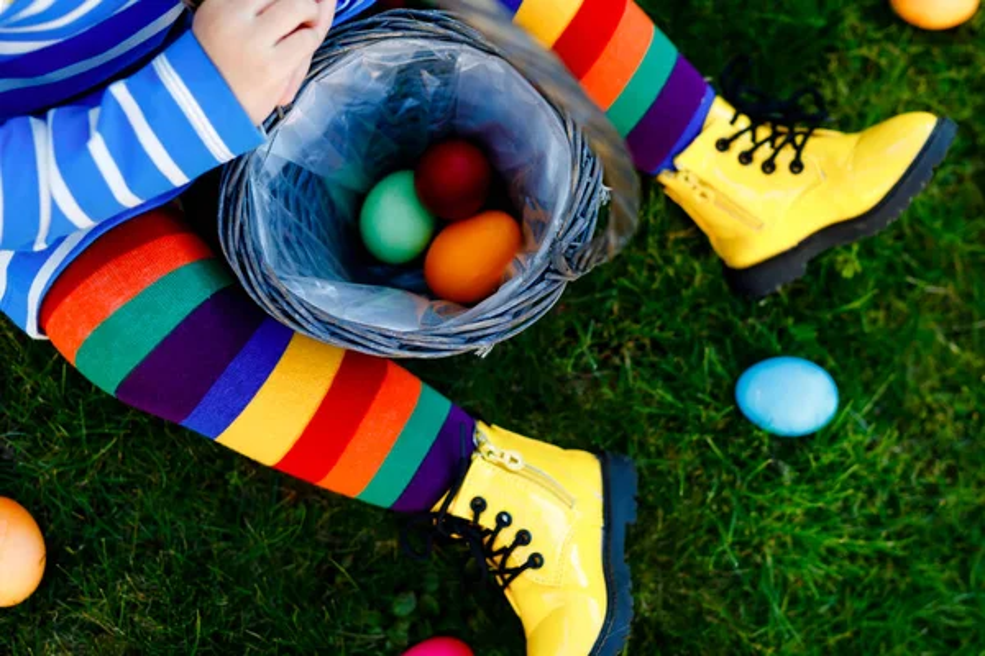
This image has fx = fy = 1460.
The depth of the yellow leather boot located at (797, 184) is 85 cm.
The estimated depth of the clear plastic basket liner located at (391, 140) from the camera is 82 cm.
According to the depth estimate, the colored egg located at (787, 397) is 85 cm from the camera.
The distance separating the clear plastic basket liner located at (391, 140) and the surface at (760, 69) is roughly 24 cm.
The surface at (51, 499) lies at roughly 86 cm from the camera.
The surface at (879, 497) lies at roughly 88 cm from the camera.
